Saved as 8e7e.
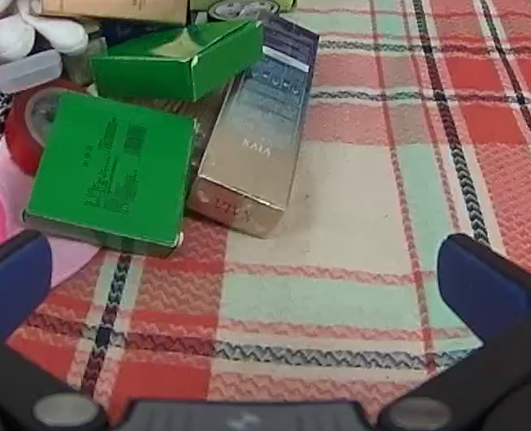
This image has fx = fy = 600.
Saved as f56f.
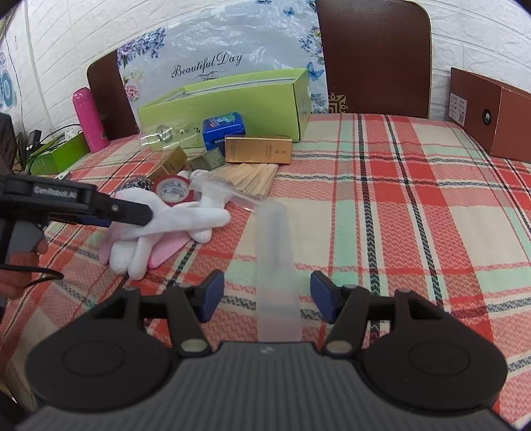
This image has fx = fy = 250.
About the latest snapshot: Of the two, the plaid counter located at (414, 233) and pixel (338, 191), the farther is pixel (338, 191).
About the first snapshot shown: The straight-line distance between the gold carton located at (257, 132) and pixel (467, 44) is 18.2 centimetres.
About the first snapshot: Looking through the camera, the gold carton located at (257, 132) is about 26.6 centimetres away.
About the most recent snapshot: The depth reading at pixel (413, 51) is 31.3 centimetres.
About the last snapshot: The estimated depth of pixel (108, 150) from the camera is 50.9 centimetres.
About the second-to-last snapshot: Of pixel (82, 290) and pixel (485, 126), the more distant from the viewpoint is pixel (485, 126).
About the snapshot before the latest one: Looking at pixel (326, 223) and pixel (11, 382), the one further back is pixel (326, 223).
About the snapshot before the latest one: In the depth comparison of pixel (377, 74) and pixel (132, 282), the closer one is pixel (132, 282).
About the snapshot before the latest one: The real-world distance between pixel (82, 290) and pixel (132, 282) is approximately 2.1 centimetres.
